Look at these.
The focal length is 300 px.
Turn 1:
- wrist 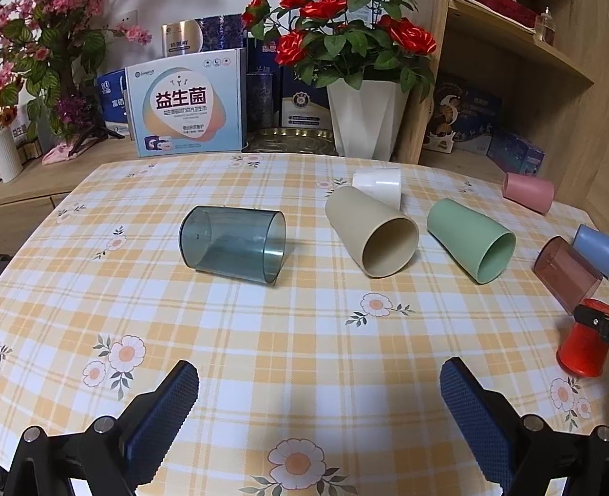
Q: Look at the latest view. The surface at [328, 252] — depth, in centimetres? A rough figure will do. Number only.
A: 34
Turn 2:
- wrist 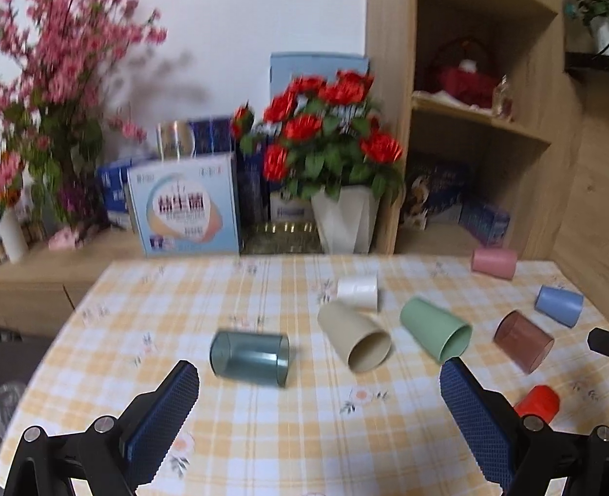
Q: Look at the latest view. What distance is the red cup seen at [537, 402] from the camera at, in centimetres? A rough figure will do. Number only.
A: 24
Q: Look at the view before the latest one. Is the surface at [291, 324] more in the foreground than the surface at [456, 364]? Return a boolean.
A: false
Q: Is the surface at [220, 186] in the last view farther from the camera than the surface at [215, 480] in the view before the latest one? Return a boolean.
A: true
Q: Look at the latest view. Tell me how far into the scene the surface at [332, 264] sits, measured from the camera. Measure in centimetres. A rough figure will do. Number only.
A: 65
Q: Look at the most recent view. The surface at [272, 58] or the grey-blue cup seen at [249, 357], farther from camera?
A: surface at [272, 58]
